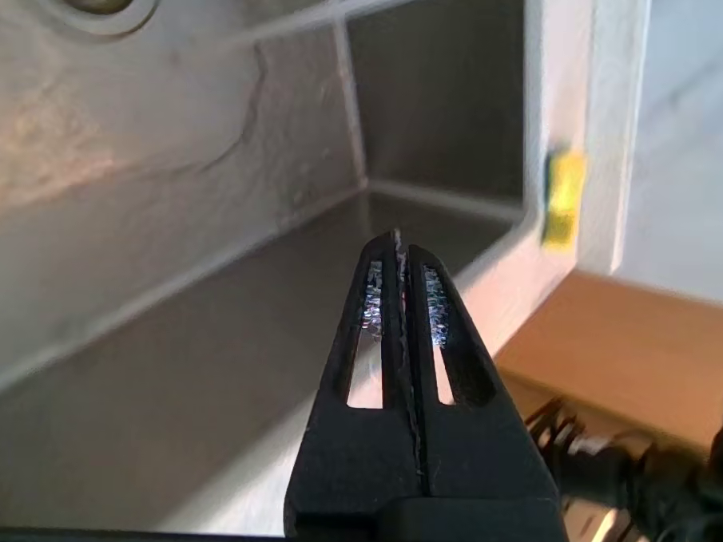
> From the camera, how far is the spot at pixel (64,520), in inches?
Around 11 in
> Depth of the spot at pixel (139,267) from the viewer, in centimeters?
Around 43 cm
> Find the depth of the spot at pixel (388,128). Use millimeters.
Around 550 mm
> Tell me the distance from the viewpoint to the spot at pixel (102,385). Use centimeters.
Around 35 cm
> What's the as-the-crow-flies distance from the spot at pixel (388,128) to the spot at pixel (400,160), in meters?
Around 0.03 m
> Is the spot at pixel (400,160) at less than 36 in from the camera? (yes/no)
Yes
